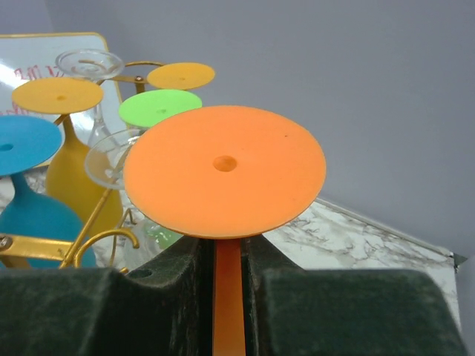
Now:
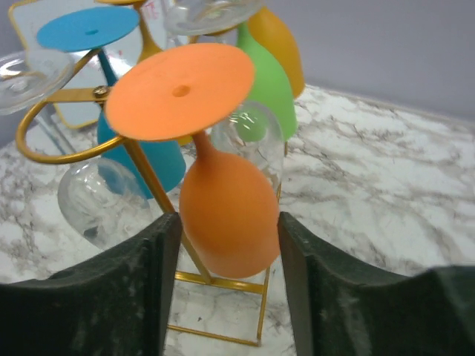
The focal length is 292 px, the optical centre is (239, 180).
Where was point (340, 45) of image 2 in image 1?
hidden
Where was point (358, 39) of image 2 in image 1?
hidden
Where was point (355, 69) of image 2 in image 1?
hidden
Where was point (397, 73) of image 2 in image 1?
hidden
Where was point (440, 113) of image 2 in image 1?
[340, 205]
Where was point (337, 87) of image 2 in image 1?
hidden
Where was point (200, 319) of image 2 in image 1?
out of view
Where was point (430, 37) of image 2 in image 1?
[333, 145]
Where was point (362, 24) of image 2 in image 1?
hidden
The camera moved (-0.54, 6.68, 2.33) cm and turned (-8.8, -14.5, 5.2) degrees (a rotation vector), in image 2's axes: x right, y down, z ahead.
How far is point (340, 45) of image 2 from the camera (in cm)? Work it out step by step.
Match in image 1: hidden, so can't triangulate
Depth by eye ≈ 62.3 cm
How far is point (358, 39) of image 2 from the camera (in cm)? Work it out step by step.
Match in image 1: hidden, so can't triangulate
Depth by eye ≈ 59.5 cm
